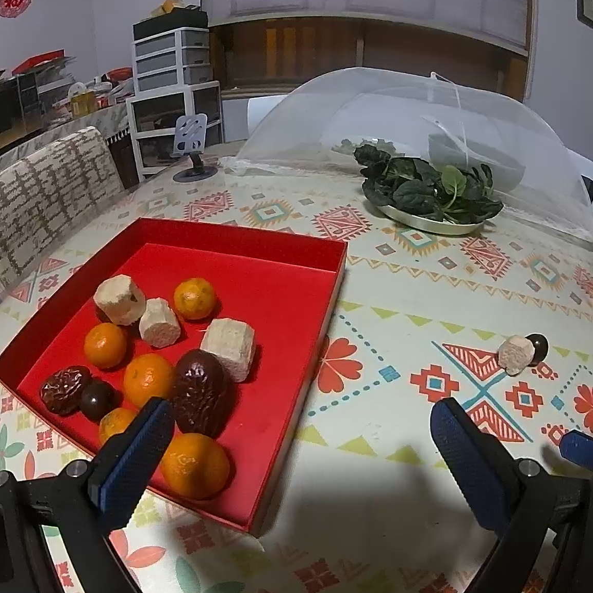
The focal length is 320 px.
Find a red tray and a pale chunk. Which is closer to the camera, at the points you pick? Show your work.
Red tray: pixel (277, 282), depth: about 28.1 cm
Pale chunk: pixel (228, 338), depth: about 19.2 cm
Depths: 19.2 < 28.1
Closer: pale chunk
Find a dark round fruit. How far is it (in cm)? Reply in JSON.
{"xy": [99, 398], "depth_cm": 16.4}
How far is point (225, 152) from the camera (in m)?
0.605
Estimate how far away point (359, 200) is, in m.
0.424
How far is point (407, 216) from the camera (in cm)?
35.7
